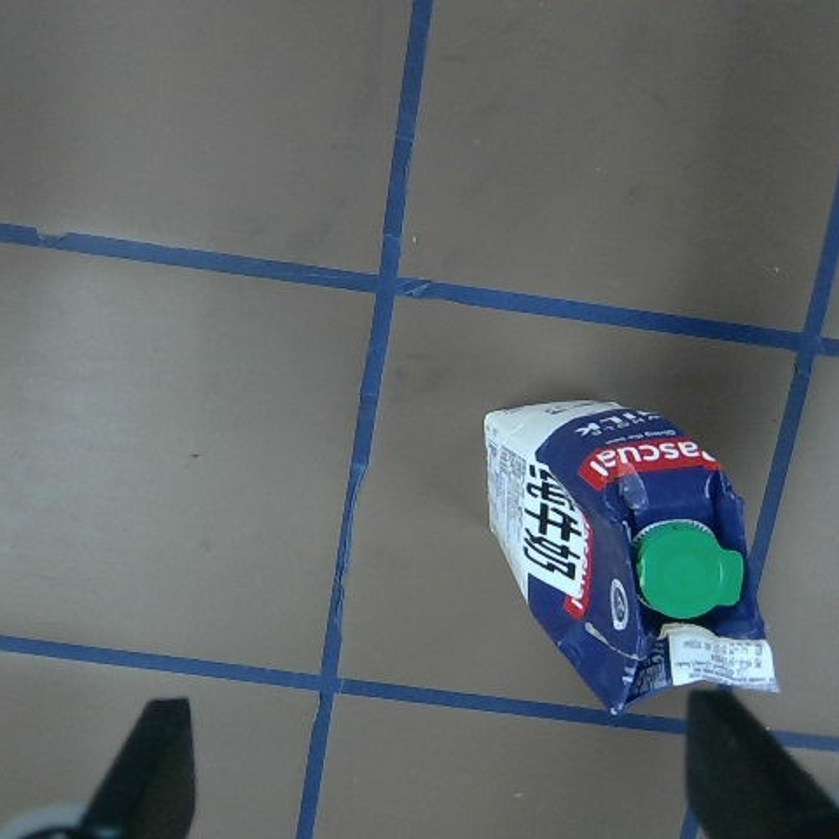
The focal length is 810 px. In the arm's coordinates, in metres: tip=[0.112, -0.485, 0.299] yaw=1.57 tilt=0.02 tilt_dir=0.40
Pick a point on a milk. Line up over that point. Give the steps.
Milk: at (616, 542)
Spot straight below the gripper: (393, 454)
Offset right in the image ≈ 0.072 m
Offset up in the image ≈ -0.002 m
Image right, in the arm's axes = (cos(yaw), sin(yaw)) = (cos(1.57), sin(1.57)) = (0.001, 1.000)
Image up, in the arm's axes = (-sin(yaw), cos(yaw)) = (-1.000, 0.001)
Move = offset right · image right + offset up · image up = 0.072 · (0.001, 1.000) + (-0.002) · (-1.000, 0.001) = (0.002, 0.072) m
Target = tip + move = (0.112, -0.485) + (0.002, 0.072) = (0.114, -0.413) m
Length of the move = √(0.002² + 0.072²) = 0.072 m
Lined up before moving (within 0.02 m)? 0.072 ≥ 0.02, so no
